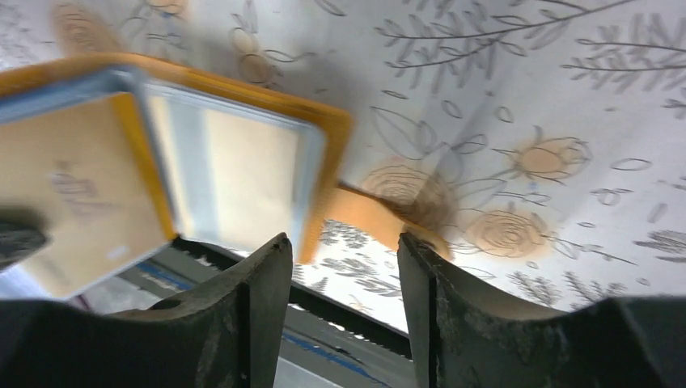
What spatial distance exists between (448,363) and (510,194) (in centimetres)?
7.0

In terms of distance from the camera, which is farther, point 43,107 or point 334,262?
point 334,262

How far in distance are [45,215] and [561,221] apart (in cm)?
18.2

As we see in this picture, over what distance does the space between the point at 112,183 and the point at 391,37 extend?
114 mm

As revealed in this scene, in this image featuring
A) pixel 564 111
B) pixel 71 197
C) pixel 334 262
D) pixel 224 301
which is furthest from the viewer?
pixel 334 262

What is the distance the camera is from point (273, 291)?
11.3 centimetres

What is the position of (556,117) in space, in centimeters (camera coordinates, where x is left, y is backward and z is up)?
(-6.1, -10.1, 2.3)

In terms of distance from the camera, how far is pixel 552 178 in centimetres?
11.5

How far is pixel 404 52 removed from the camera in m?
0.104

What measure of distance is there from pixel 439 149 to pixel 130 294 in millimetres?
391

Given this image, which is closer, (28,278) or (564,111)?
(564,111)

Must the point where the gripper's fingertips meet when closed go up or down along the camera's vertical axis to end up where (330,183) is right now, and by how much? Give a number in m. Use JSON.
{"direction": "up", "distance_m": 0.025}

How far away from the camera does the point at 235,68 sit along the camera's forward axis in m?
0.129

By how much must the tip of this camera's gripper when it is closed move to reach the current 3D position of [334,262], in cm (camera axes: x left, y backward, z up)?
(0.6, -4.6, -1.8)

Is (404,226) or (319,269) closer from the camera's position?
(404,226)

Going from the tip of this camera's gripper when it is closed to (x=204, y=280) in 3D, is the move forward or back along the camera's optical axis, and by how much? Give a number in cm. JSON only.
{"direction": "forward", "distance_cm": 13.1}

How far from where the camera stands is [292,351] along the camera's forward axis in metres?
0.316

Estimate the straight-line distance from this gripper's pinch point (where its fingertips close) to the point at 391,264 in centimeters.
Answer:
4.1

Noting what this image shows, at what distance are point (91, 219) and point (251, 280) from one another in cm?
8.4

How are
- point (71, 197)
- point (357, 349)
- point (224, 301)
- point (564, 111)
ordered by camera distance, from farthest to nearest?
point (357, 349) > point (71, 197) > point (564, 111) > point (224, 301)

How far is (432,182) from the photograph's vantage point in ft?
0.438

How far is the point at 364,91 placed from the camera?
0.384ft

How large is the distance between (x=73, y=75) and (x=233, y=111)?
0.048m

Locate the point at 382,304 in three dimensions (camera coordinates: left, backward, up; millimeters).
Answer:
(-21, -210, -64)

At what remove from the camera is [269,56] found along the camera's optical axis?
0.120 metres

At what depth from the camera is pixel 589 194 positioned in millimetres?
114

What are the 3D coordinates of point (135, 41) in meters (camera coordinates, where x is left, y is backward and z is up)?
(0.083, -0.137, 0.062)
